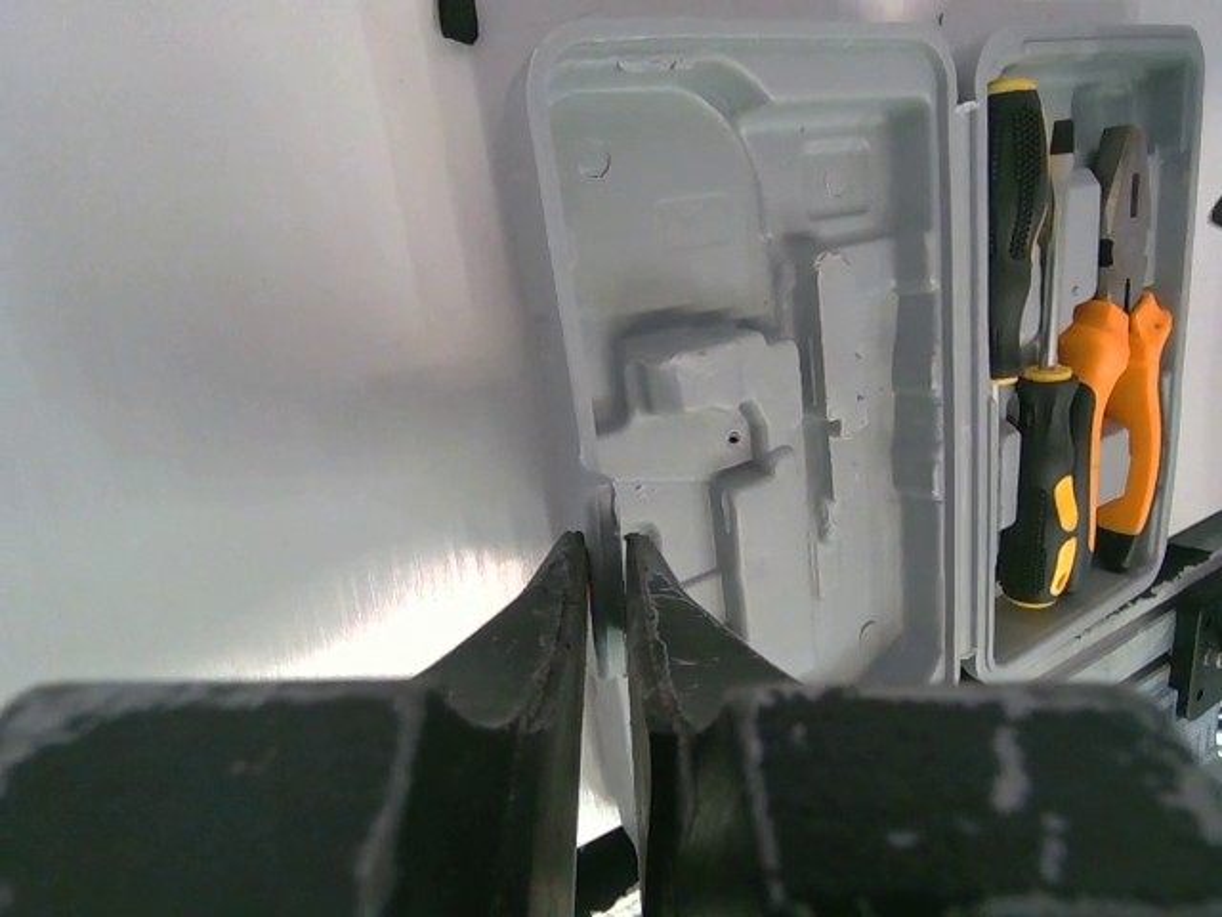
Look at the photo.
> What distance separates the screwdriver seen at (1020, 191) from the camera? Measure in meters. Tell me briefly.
It's roughly 0.205 metres from the lens.
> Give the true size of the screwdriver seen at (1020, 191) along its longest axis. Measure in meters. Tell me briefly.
0.081 metres or so.
